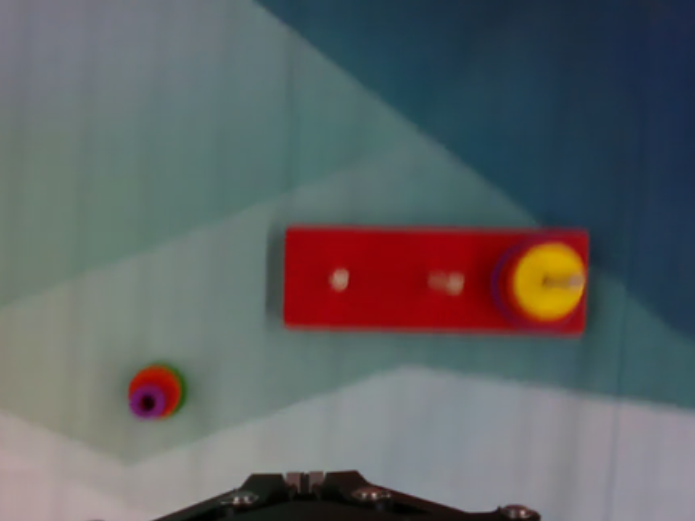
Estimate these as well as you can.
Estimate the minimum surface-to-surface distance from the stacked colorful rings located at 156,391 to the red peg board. 70 mm.
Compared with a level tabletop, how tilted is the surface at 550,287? 2°.
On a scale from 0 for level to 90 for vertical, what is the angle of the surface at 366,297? 2°.
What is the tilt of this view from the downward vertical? 3°.
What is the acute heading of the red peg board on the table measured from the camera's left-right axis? 1°.
